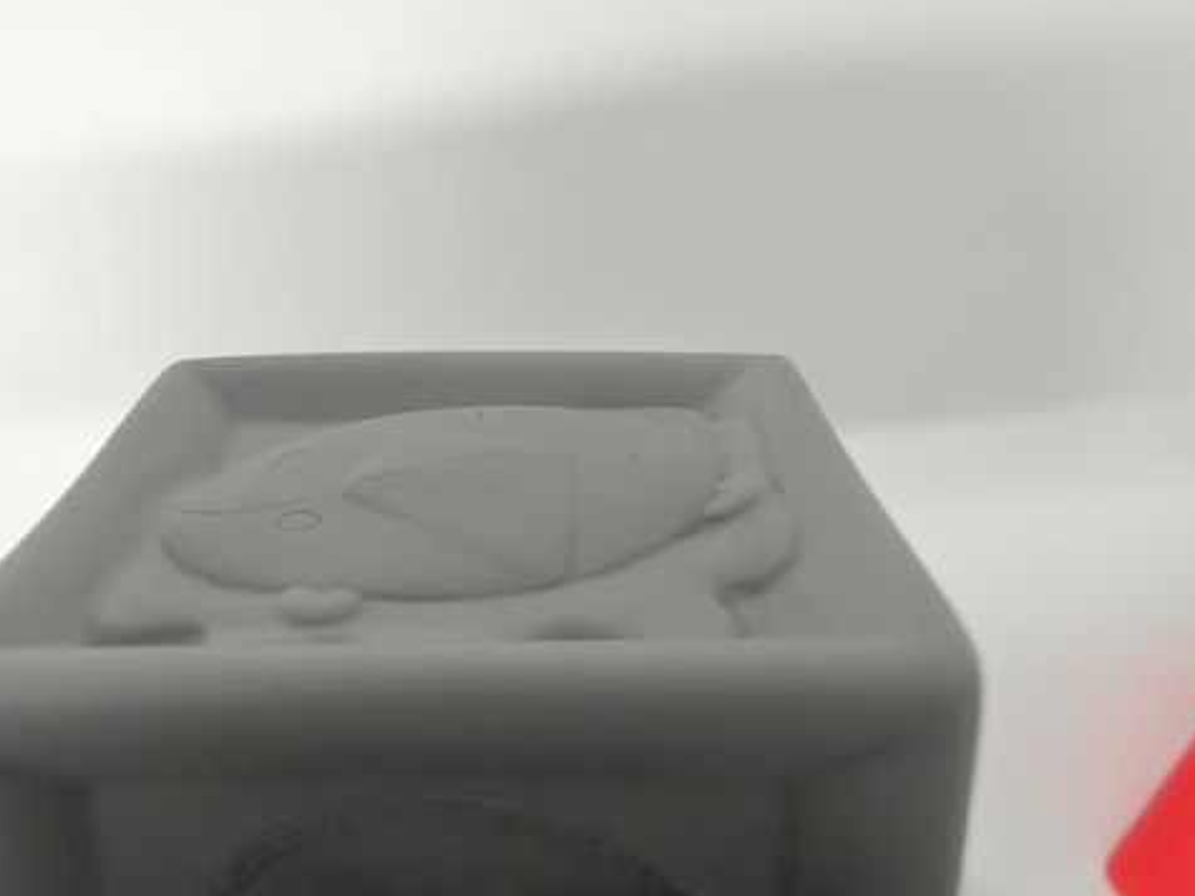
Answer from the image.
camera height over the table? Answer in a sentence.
It's 9 in up.
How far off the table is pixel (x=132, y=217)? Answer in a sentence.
Its height is 0 in.
